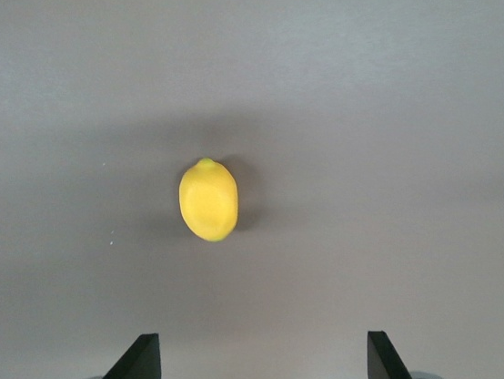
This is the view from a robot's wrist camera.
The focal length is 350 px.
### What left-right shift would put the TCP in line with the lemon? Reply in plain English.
About 0.067 metres left, I think.

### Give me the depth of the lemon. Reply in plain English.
Close to 0.365 metres.

